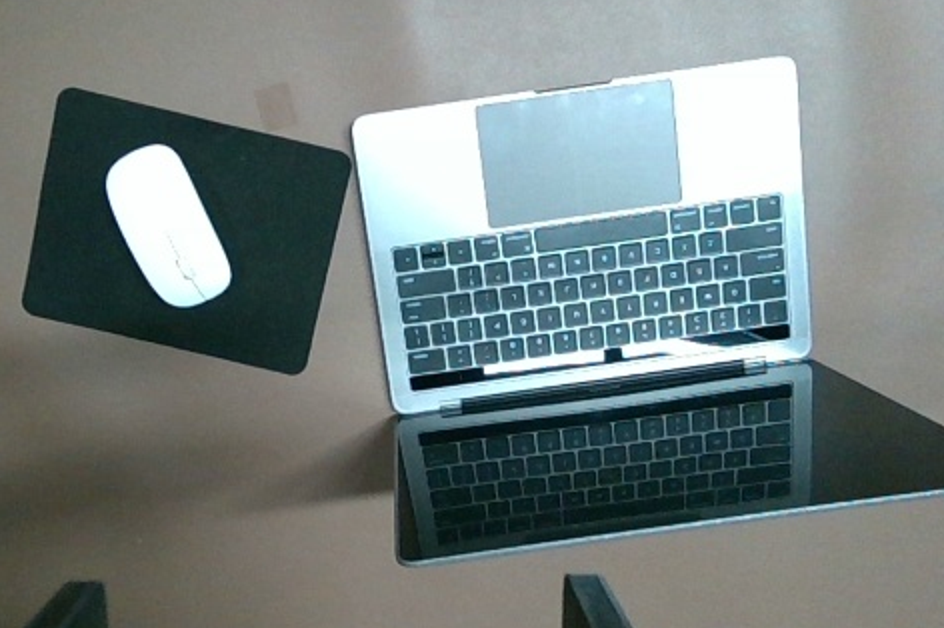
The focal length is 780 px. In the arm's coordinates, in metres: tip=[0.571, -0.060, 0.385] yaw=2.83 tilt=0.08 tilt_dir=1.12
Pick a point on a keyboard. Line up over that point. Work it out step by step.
Keyboard: pixel (695, 269)
Where the gripper would land: (379, 299)
Offset right in the picture ≈ 0.220 m
Offset up in the picture ≈ 0.017 m
Picture right, in the arm's axes = (cos(yaw), sin(yaw)) = (cos(2.83), sin(2.83)) = (-0.952, 0.307)
Picture up, in the arm's axes = (-sin(yaw), cos(yaw)) = (-0.307, -0.952)
Move = offset right · picture right + offset up · picture up = 0.220 · (-0.952, 0.307) + 0.017 · (-0.307, -0.952) = (-0.215, 0.051) m
Target = tip + move = (0.571, -0.060) + (-0.215, 0.051) = (0.356, -0.009) m
Length of the move = √((-0.215)² + 0.051²) = 0.221 m
Lined up to begin with (within 0.02 m)? 0.221 ≥ 0.02, so no
